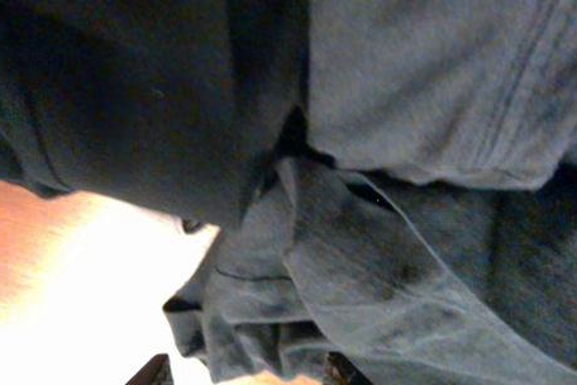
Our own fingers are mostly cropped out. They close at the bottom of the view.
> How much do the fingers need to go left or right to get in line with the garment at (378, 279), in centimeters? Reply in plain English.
To be in line with the garment at (378, 279), the fingertips should slide 4.4 cm to the right.
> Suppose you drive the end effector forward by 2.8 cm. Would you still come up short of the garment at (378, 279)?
yes
